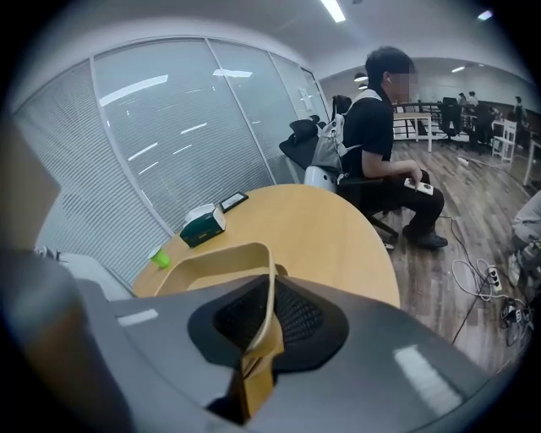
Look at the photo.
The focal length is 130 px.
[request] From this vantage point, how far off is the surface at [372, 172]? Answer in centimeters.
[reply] 50.9 centimeters from the camera.
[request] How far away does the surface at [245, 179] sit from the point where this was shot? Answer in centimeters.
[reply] The depth is 117.0 centimeters.
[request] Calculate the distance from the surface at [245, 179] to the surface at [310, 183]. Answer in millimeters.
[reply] Roughly 661 millimeters.
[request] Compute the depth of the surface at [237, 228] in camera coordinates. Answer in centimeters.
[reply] I'd estimate 43.2 centimeters.
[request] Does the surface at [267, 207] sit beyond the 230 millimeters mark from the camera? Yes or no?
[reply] yes
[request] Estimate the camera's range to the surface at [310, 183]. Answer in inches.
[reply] 29.3 inches from the camera.
